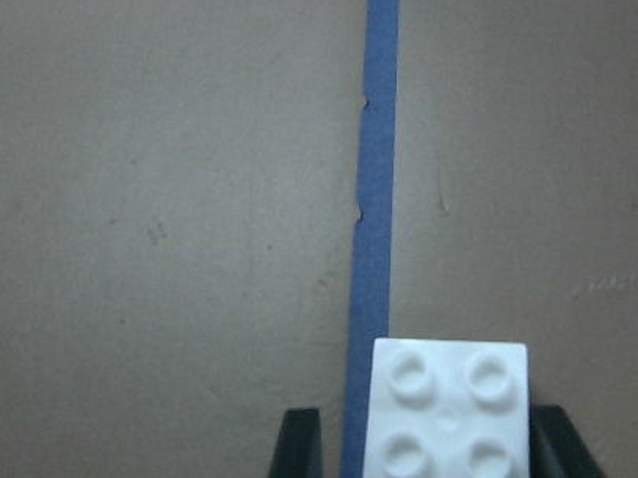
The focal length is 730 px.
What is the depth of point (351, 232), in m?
0.19
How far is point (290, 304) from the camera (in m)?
0.18
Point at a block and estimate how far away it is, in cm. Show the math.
Pixel: (447, 436)
Endpoints: (367, 424), (527, 433)
Span in pixels = √((527 - 367)² + (433 - 424)²) = 160 px
Physical span ≈ 3.1 cm
Distance from the camera = focal length · physical span / span in pixels = 730 · 3.1 / 160 = 14.1 cm
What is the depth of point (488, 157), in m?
0.20
